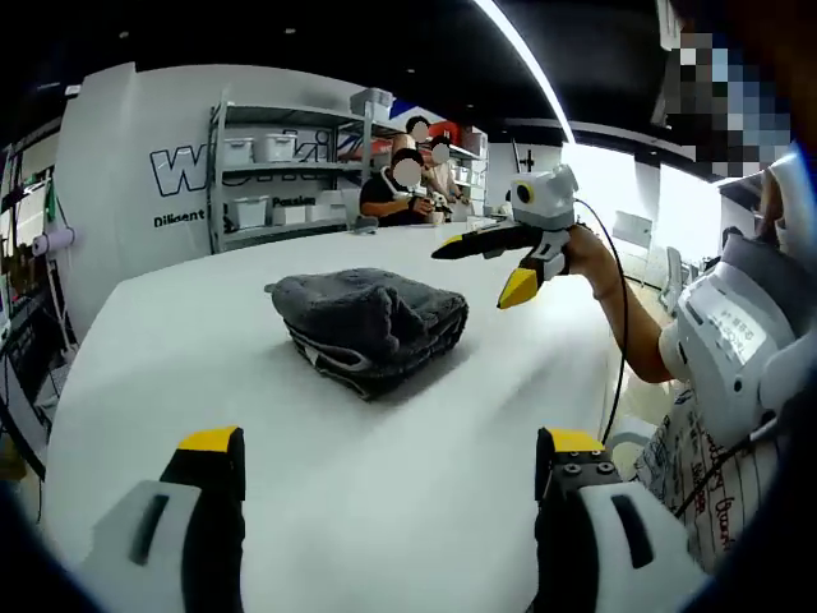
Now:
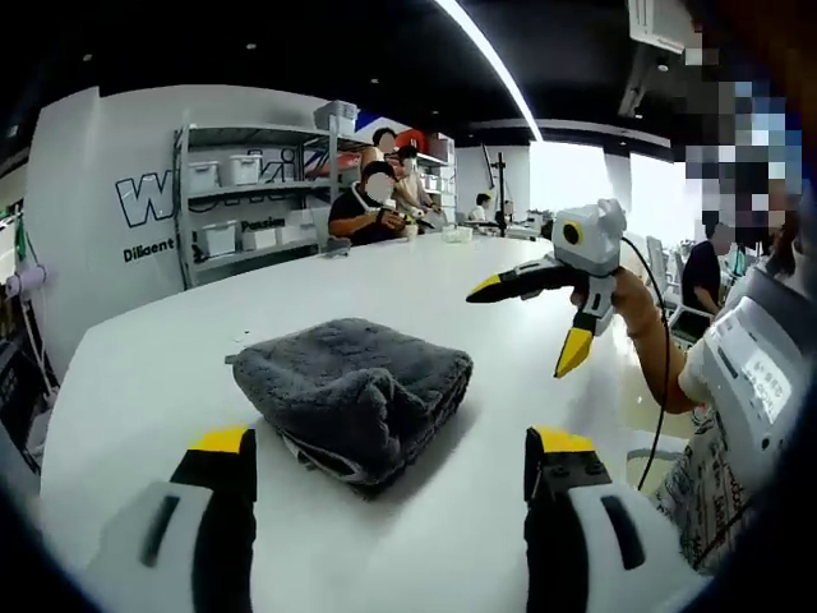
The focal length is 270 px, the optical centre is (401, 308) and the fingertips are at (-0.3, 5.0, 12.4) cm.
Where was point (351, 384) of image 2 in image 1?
[368, 287]
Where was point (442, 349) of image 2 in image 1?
[442, 291]
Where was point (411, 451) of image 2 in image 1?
[409, 358]
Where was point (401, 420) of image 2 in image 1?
[403, 327]
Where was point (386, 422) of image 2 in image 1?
[390, 318]
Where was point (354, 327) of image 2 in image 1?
[374, 273]
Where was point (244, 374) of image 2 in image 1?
[282, 293]
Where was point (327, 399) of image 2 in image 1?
[348, 298]
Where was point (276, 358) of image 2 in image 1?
[309, 285]
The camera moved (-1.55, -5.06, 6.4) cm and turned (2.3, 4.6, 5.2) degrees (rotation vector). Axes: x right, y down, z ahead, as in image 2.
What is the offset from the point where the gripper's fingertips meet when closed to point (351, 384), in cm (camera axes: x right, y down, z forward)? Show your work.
Same point in image 1: (368, 287)
Lens distortion: small
Without the rotation = (368, 287) rotated by (-2.3, -4.6, -5.2) degrees = (345, 302)
Parallax in y = 302 - 384 = -82 px
Pixels from centre = 302 - 308 = -6 px
Depth = (focal length × move down - pixels from centre × move ahead) / parallax = (270 × (-5.06) - (-6) × 6.4) / (-82) = (-1366.2 - (-38.4)) / (-82) = -1327.8 / (-82) = 16.2 cm
Right of the camera ≈ -3.1 cm
Down from the camera ≈ 4.7 cm
Offset = (right, down, depth) - fingertips = (-3.1, 4.7, 16.2) - (-0.3, 5.0, 12.4) = (-2.8, -0.3, 3.8) cm
If I closed now, would that point be between the fingertips? no
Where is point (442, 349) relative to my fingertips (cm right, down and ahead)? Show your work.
Same point in image 1: (442, 291)
Lens distortion: small
Without the rotation = (442, 291) rotated by (-2.3, -4.6, -5.2) degrees = (419, 299)
Parallax in y = 299 - 349 = -50 px
Pixels from centre = 299 - 308 = -9 px
Depth = (focal length × move down - pixels from centre × move ahead) / parallax = (270 × (-5.06) - (-9) × 6.4) / (-50) = (-1366.2 - (-57.6)) / (-50) = -1308.6 / (-50) = 26.2 cm
Right of the camera ≈ 4.1 cm
Down from the camera ≈ 4.1 cm
Offset = (right, down, depth) - fingertips = (4.1, 4.1, 26.2) - (-0.3, 5.0, 12.4) = (4.4, -0.9, 13.8) cm
If I closed now, would that point be between the fingertips? no
